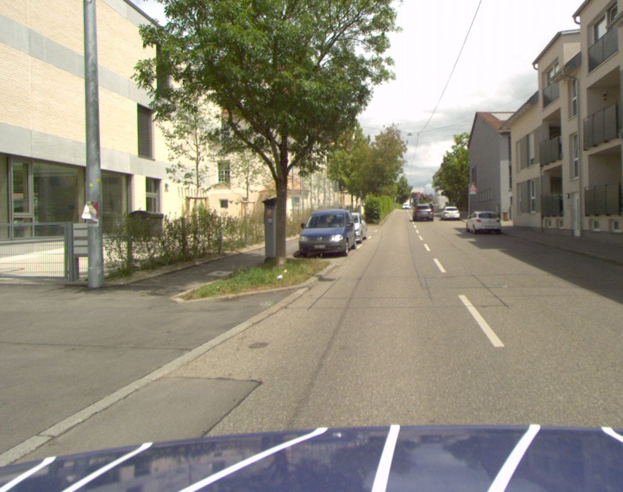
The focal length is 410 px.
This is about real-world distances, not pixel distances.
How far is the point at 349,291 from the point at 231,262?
6.26 m

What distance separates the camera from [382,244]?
67.3 ft

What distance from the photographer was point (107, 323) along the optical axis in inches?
292

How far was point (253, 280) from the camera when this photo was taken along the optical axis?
30.7ft

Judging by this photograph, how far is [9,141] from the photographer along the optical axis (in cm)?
1570

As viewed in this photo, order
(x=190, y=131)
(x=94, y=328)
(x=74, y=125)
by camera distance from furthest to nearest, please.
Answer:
(x=74, y=125) > (x=190, y=131) > (x=94, y=328)

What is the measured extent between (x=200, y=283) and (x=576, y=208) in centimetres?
1653

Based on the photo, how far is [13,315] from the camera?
8.23 meters

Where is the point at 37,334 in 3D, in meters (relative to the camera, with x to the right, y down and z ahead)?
(-3.76, 1.23, 6.99)

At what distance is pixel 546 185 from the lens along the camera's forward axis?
20927mm

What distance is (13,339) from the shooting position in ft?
22.3

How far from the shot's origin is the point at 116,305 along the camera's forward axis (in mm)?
8620

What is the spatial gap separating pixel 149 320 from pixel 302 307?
244 centimetres

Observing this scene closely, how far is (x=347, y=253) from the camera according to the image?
15.2 meters

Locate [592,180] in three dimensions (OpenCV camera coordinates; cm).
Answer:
(1197, -273, 1542)

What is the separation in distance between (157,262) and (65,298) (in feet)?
7.84

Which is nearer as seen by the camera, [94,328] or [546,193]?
[94,328]

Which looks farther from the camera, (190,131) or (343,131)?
(190,131)

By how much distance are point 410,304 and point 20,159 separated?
15.2 metres

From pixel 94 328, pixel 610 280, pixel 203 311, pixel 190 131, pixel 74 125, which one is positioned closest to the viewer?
pixel 94 328

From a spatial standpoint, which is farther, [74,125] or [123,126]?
[123,126]

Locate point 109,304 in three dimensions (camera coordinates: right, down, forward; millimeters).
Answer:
(-3580, 1055, 8747)

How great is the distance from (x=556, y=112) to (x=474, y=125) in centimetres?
3541
